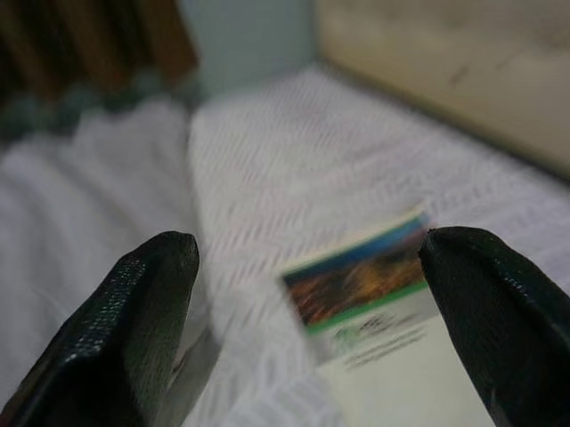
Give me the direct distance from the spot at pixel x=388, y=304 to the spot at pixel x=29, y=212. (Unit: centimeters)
36.5 cm
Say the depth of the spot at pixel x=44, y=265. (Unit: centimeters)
30.9 cm
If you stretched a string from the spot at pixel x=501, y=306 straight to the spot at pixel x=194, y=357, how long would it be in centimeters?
21.4 cm
